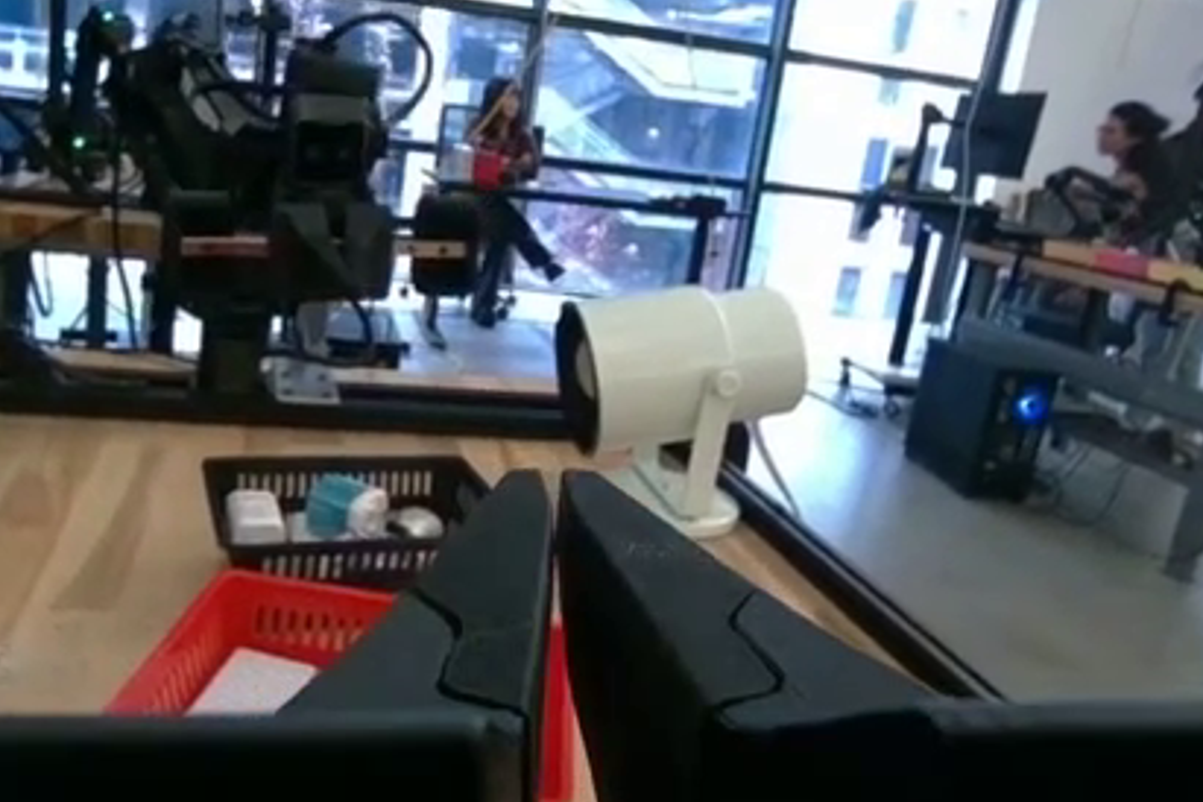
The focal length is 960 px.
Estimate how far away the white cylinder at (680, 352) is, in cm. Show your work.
Physical size ~ 9.2 cm
Endpoints: (672, 292), (692, 431)
Size in pixels = sqrt((692 - 672)**2 + (431 - 292)**2) = 140 px
Depth = focal length * physical size / size in pixels = 960 * 9.2 / 140 = 63.1 cm
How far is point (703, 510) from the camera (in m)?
0.641
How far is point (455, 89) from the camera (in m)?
4.365
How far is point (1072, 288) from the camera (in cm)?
330.2
